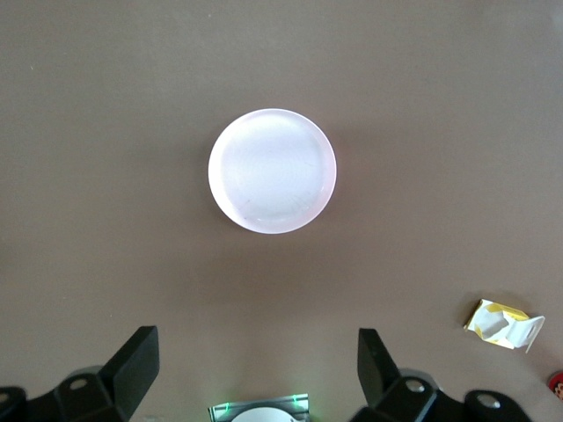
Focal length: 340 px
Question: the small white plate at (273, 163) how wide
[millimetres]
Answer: 184 mm

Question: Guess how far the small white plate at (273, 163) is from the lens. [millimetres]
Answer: 502 mm

